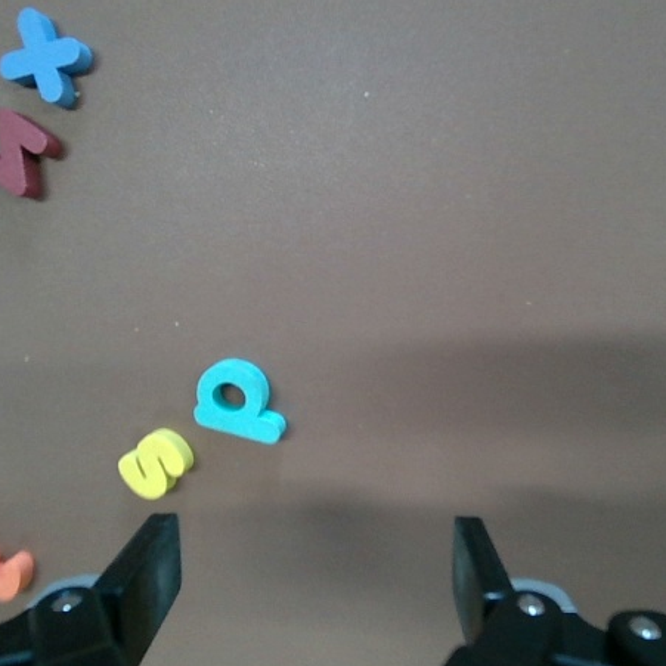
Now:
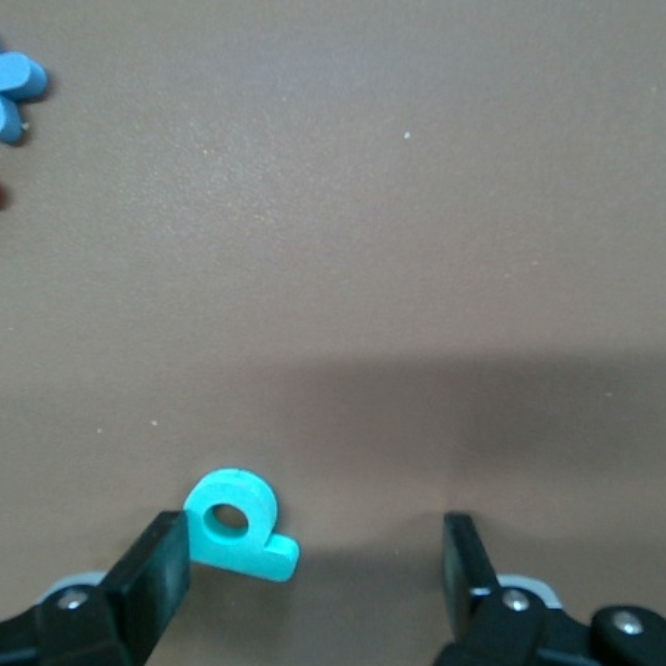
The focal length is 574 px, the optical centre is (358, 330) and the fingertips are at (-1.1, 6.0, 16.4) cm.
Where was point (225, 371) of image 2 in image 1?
[229, 284]
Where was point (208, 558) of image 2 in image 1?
[215, 425]
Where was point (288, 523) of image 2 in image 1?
[277, 404]
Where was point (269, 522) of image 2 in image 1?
[261, 399]
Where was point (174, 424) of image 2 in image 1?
[192, 325]
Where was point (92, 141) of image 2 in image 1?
[126, 104]
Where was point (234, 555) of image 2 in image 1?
[235, 423]
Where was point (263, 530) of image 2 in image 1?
[257, 405]
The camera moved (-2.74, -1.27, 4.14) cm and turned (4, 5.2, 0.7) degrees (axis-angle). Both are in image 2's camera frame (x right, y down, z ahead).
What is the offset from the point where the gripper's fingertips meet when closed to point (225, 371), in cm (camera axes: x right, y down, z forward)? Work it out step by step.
In image 1: (229, 284)
Lens distortion: small
Corrected for the turn = (229, 284) rotated by (-4, -5.2, -0.7) degrees = (173, 325)
Parallax in x = 173 - 225 = -52 px
Pixels from centre = 173 - 358 = -185 px
Depth = (focal length · move right - pixels from centre · move ahead) / parallax = (574 · (-2.74) - (-185) · 4.14) / (-52) = (-1572.76 - (-765.9)) / (-52) = -806.86 / (-52) = 15.5 cm
Right of the camera = (x - centre x) · depth / focal length = (225 - 358) · 15.5 / 574 = -3.6 cm
Down from the camera = (y - centre y) · depth / focal length = (371 - 330) · 15.5 / 574 = 1.1 cm
From the fingertips = (right, down, depth) - fingertips = (-3.6, 1.1, 15.5) - (-1.1, 6.0, 16.4) = (-2.5, -4.9, -0.9) cm
Between the fingers? no
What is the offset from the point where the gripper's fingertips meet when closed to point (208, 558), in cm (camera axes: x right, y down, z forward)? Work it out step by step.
In image 1: (215, 425)
Lens distortion: small
Corrected for the turn = (215, 425) rotated by (-4, -5.2, -0.7) degrees = (157, 472)
Parallax in y = 472 - 558 = -86 px
Pixels from centre = 472 - 330 = 142 px
Depth = (focal length · move down - pixels from centre · move ahead) / parallax = (574 · (-1.27) - 142 · 4.14) / (-86) = (-728.98 - 587.88) / (-86) = -1316.86 / (-86) = 15.3 cm
Right of the camera = (x - centre x) · depth / focal length = (208 - 358) · 15.3 / 574 = -4.0 cm
Down from the camera = (y - centre y) · depth / focal length = (558 - 330) · 15.3 / 574 = 6.1 cm
From the fingertips = (right, down, depth) - fingertips = (-4.0, 6.1, 15.3) - (-1.1, 6.0, 16.4) = (-2.9, 0.1, -1.1) cm
Between the fingers? maybe
